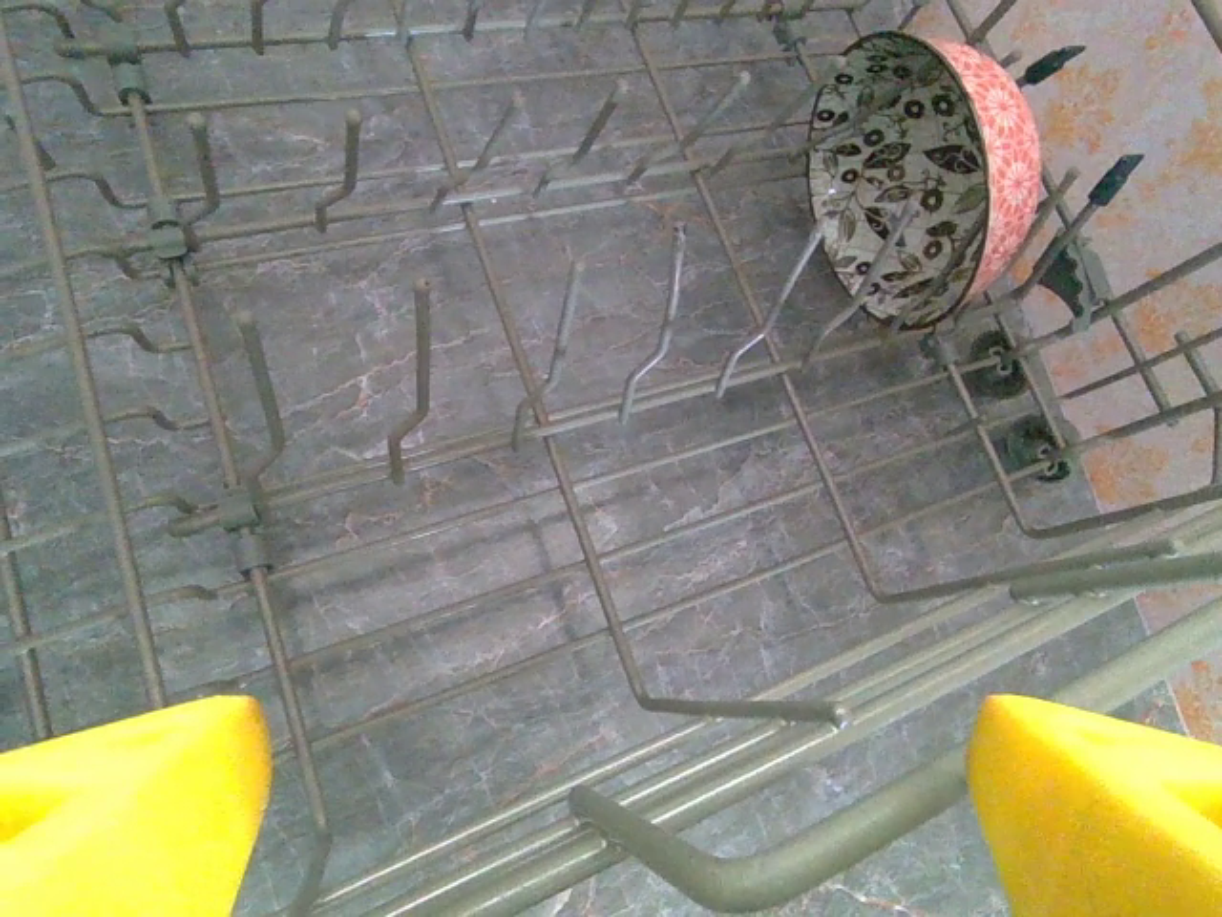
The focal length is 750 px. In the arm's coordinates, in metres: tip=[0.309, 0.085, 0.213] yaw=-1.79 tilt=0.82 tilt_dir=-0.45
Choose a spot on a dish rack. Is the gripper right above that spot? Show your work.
Dish rack: pixel (573, 384)
Going straight down, the gripper lands at: (490, 720)
Gap right in the image ≈ 0.028 m
Gap up in the image ≈ 0.140 m
Image right, in the arm's axes = (cos(yaw), sin(yaw)) = (cos(-1.79), sin(-1.79)) = (-0.217, -0.976)
Image up, in the arm's axes = (-sin(yaw), cos(yaw)) = (0.976, -0.217)
Move = gap right · image right + gap up · image up = 0.028 · (-0.217, -0.976) + 0.140 · (0.976, -0.217) = (0.131, -0.058) m
New position = tip + move = (0.309, 0.085) + (0.131, -0.058) = (0.440, 0.027) m
Distance to move = √(0.131² + (-0.058)²) = 0.143 m
Lined up (within 0.02 m)? 0.143 ≥ 0.02, so no
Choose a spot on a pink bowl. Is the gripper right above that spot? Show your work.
Pink bowl: pixel (925, 174)
Going straight down, the gripper lands at: (490, 720)
Gap right in the image ≈ 0.179 m
Gap up in the image ≈ 0.237 m
Image right, in the arm's axes = (cos(yaw), sin(yaw)) = (cos(-1.79), sin(-1.79)) = (-0.217, -0.976)
Image up, in the arm's axes = (-sin(yaw), cos(yaw)) = (0.976, -0.217)
Move = gap right · image right + gap up · image up = 0.179 · (-0.217, -0.976) + 0.237 · (0.976, -0.217) = (0.192, -0.226) m
New position = tip + move = (0.309, 0.085) + (0.192, -0.226) = (0.501, -0.141) m
Distance to move = √(0.192² + (-0.226)²) = 0.297 m
Lined up (within 0.02 m)? 0.297 ≥ 0.02, so no
